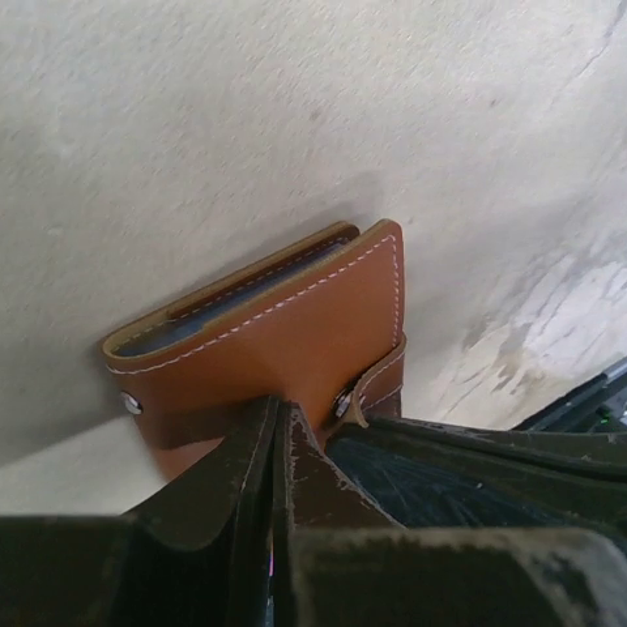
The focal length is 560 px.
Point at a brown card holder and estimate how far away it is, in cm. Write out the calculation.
Pixel: (284, 332)
Endpoints: (138, 428), (402, 301)
Size in the image = √((402 − 138)² + (428 − 301)²) = 293 px
True size ≈ 7.6 cm
Depth = focal length × true size / size in the image = 560 × 7.6 / 293 = 14.5 cm
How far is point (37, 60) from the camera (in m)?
0.09
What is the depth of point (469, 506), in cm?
14.6
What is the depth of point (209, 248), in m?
0.13
